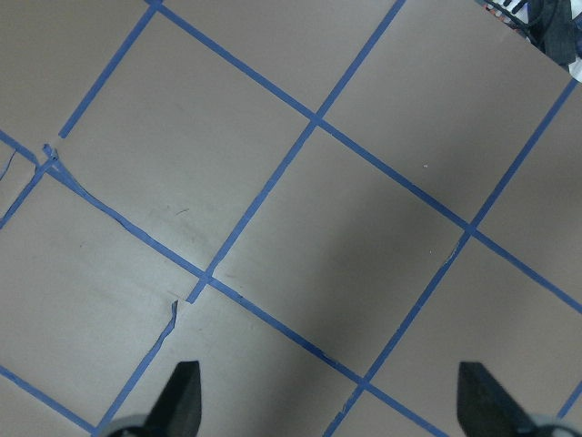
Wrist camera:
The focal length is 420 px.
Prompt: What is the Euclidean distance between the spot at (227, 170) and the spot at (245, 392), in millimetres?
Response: About 281 mm.

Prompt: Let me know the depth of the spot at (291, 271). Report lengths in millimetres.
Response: About 530 mm.

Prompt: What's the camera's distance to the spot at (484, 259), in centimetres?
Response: About 54.0 cm.

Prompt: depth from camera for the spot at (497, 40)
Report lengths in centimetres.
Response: About 53.3 cm.

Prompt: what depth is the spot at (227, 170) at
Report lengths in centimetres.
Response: About 52.3 cm.

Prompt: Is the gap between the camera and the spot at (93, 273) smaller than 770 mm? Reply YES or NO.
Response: YES.

